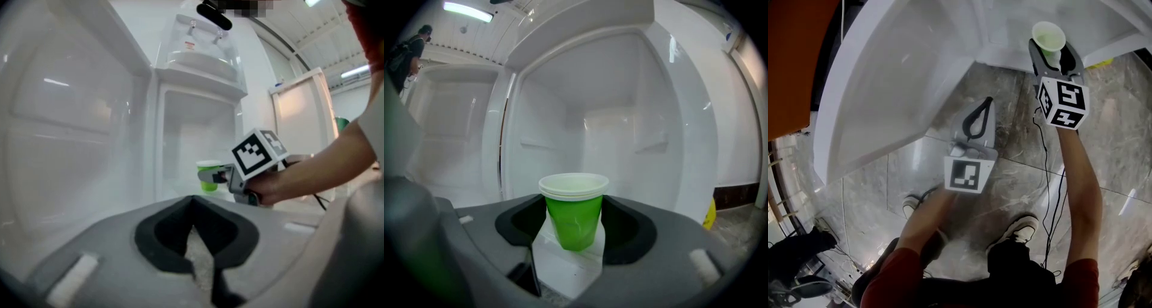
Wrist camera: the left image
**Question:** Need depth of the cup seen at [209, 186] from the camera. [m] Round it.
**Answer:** The depth is 0.25m.

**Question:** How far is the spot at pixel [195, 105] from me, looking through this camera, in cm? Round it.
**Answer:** About 31cm.

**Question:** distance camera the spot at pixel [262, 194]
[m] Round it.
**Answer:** Approximately 0.16m.

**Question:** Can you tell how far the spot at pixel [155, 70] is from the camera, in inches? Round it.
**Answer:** Close to 7in.

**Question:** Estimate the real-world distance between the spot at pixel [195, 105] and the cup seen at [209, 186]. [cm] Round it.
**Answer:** I'd say 25cm.

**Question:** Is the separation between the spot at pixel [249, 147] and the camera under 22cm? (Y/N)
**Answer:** Y.

